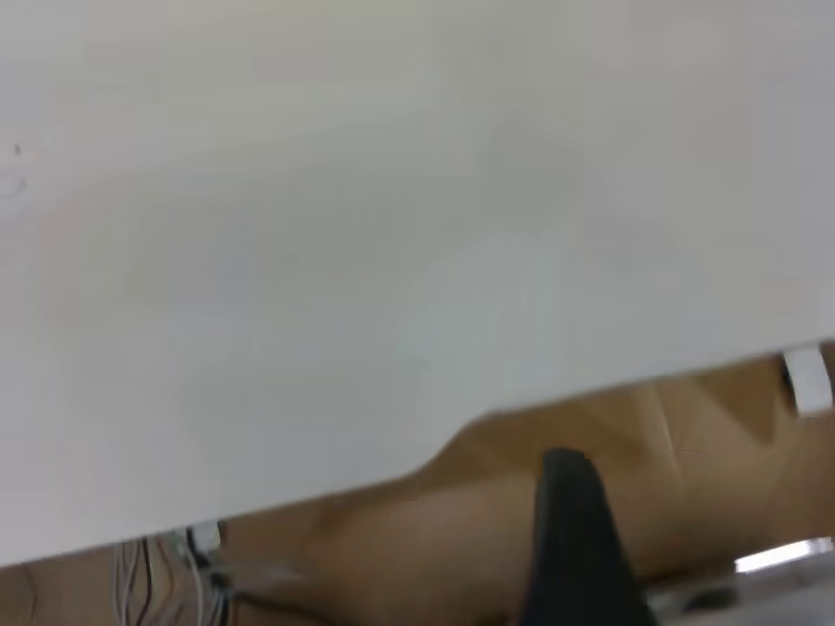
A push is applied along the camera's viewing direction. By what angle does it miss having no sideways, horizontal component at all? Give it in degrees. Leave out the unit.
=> 14
